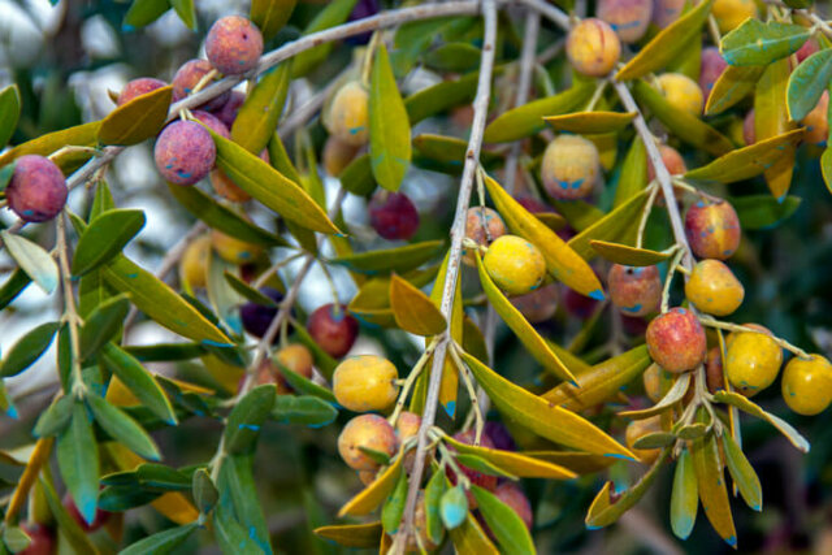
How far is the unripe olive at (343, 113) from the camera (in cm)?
84.7
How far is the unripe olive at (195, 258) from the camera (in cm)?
89.4
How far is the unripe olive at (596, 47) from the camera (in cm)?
80.2
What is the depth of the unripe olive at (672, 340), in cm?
73.0
